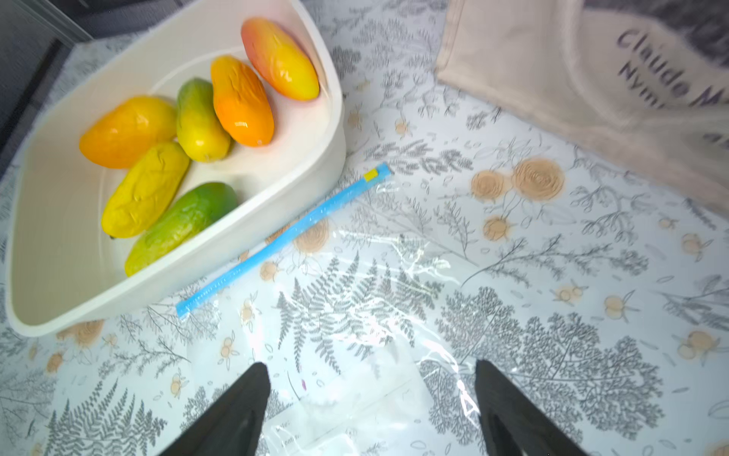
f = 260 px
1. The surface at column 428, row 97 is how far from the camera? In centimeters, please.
I'd estimate 27.1 centimeters.
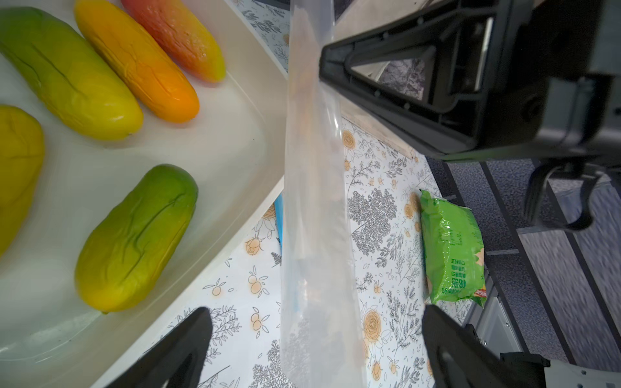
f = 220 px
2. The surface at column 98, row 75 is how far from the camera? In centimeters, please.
I'd estimate 17.7 centimeters.
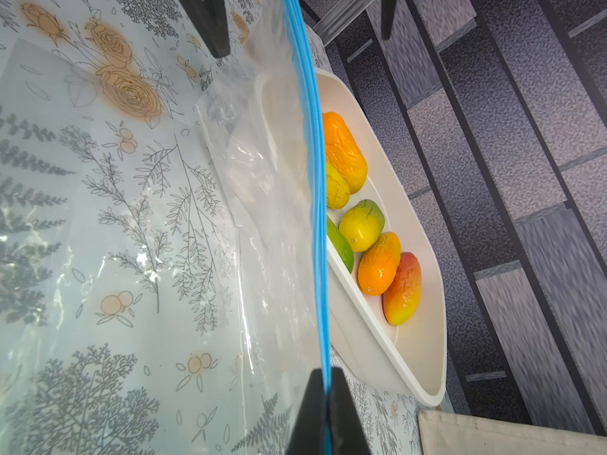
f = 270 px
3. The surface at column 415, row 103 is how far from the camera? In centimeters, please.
I'd estimate 57.6 centimeters.
